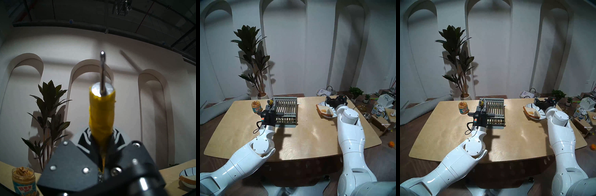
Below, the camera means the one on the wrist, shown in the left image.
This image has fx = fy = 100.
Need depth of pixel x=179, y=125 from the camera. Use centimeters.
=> 170.2 centimeters
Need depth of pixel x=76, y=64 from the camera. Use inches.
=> 68.9 inches
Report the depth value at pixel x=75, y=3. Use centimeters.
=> 268.9 centimeters
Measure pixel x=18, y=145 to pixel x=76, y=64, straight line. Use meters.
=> 1.744 meters
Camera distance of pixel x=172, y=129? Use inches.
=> 66.7 inches
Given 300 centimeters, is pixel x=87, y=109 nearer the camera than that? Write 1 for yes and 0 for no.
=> 1
